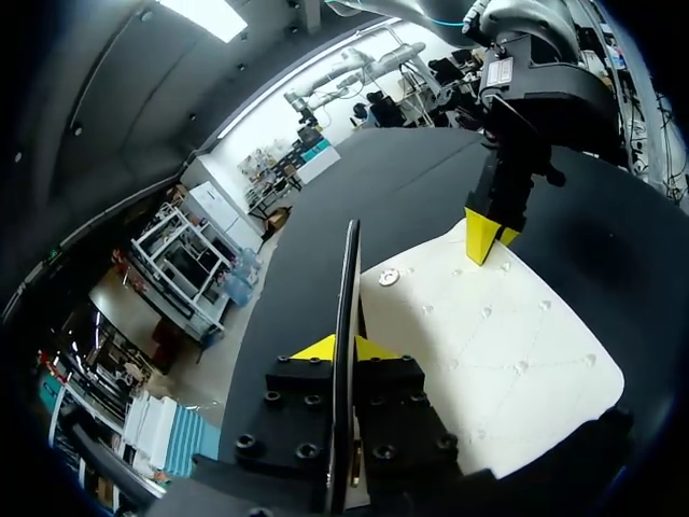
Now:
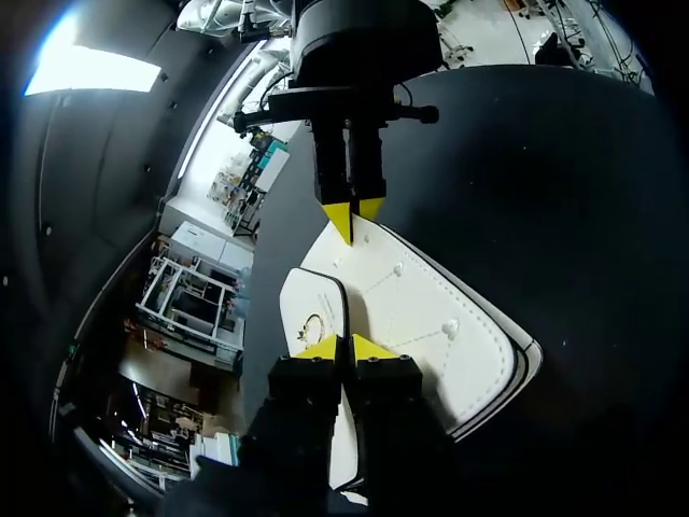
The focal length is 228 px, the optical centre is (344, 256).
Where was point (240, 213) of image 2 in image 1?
[263, 195]
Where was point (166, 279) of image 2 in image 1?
[169, 228]
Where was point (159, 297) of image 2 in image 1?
[156, 243]
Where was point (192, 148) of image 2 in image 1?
[242, 114]
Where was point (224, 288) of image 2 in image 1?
[221, 259]
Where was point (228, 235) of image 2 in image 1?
[243, 211]
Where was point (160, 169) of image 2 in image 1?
[204, 123]
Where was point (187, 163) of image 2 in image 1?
[232, 127]
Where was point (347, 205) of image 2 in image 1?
[498, 226]
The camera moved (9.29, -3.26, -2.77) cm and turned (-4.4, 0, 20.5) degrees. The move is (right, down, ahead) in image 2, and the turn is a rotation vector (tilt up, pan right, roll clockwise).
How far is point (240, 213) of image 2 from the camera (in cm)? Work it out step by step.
Same point in image 1: (263, 195)
Lens distortion: too large to triangulate
Depth: about 495.0 cm
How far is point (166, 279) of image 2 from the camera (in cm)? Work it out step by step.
Same point in image 1: (169, 228)
Lens distortion: too large to triangulate
Depth: about 298.0 cm
